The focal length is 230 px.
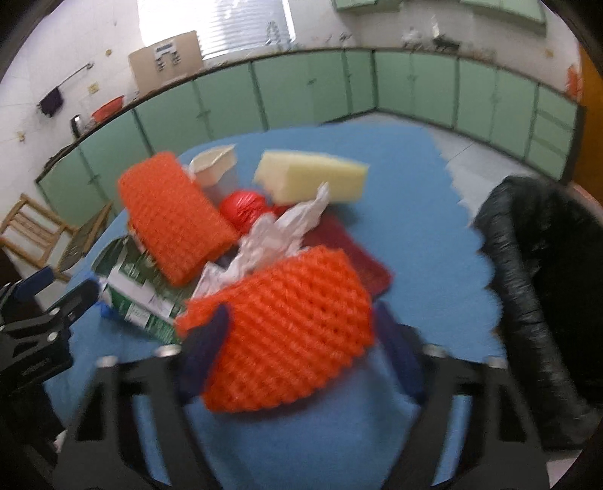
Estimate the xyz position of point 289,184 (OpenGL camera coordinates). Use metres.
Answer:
(-0.010, 0.047, -0.171)

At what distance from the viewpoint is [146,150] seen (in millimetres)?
1149

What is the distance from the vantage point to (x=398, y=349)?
0.075 metres

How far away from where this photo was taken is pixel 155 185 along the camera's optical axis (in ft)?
0.527

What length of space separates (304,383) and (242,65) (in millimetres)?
1756

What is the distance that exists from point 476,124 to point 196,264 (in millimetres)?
2149

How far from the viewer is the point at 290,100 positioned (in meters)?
1.549

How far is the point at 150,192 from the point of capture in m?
0.157

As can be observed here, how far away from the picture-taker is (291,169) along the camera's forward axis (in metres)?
0.169

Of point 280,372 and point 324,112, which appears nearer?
point 280,372

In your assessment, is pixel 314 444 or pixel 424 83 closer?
pixel 314 444

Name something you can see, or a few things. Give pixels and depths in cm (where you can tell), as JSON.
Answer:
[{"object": "black bag", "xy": [543, 264]}, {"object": "red bag", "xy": [245, 207], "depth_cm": 18.6}, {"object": "paper cup", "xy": [215, 166], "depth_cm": 18.3}, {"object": "orange foam net", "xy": [286, 332]}, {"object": "pale yellow foam block", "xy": [313, 177], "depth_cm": 17.4}]

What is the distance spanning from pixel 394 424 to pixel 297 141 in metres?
0.420

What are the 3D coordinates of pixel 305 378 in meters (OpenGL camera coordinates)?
(0.001, -0.060, -0.094)

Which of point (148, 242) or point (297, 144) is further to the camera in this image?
point (297, 144)

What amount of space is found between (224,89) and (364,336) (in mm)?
1678

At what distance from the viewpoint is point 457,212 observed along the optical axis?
0.198 meters

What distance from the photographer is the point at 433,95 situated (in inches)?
57.81
